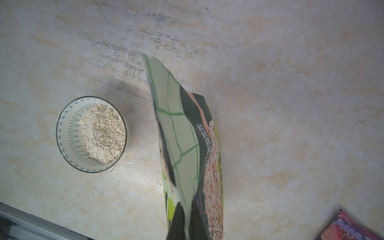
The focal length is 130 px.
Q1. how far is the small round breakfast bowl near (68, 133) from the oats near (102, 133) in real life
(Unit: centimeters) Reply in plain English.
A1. Straight-line distance, the oats near (102, 133) to the small round breakfast bowl near (68, 133): 5.3 cm.

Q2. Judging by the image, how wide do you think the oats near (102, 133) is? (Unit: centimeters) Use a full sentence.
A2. The oats near (102, 133) is approximately 7.9 cm in width.

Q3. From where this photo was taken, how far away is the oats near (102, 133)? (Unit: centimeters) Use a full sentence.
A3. The oats near (102, 133) sits 22.9 cm from the camera.

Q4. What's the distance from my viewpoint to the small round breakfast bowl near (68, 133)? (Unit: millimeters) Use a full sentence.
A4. From the viewpoint of this photo, the small round breakfast bowl near (68, 133) is 224 mm away.

